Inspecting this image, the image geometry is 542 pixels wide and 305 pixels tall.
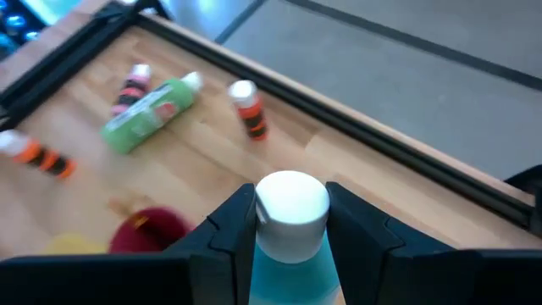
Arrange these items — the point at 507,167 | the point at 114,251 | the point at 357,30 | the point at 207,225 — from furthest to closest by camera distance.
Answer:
1. the point at 357,30
2. the point at 507,167
3. the point at 114,251
4. the point at 207,225

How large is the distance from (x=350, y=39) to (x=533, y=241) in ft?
4.901

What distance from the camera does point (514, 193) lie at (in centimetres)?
30.5

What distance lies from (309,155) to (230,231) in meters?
0.316

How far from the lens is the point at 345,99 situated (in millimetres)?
1406

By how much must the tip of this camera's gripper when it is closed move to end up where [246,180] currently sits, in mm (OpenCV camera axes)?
(-42, 22, 266)

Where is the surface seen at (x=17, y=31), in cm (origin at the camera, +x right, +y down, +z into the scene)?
(-146.7, -68.8, 159.4)

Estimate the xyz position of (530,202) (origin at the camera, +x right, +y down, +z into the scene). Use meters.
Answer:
(0.283, 0.056, 0.295)

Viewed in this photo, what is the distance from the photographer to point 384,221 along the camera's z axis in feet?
0.242

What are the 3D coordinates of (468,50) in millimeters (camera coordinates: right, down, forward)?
(1046, -522, 1430)

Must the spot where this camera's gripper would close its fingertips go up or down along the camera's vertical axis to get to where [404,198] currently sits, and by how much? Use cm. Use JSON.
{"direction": "down", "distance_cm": 4.0}

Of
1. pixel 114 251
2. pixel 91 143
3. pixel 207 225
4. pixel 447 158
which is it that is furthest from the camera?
pixel 91 143

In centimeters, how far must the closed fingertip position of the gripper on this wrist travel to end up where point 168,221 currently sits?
17.1

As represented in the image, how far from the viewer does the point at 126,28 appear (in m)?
0.552

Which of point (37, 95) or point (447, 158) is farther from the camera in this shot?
point (37, 95)

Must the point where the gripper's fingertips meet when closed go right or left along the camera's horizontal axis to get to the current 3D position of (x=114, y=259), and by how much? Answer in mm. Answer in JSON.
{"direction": "left", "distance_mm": 30}

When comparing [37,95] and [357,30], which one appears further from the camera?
[357,30]

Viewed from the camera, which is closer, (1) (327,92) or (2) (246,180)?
(2) (246,180)

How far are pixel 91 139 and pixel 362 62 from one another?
1.395m

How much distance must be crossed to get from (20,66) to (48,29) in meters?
0.107

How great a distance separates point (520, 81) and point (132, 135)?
5.557 ft

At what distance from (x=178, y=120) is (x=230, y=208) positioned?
384 millimetres

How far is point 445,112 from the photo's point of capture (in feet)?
4.242

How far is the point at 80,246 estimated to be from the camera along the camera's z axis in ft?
1.036

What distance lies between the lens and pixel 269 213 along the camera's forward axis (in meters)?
0.090

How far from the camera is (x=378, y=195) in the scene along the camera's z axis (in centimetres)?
33.9

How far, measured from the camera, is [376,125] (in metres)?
0.370
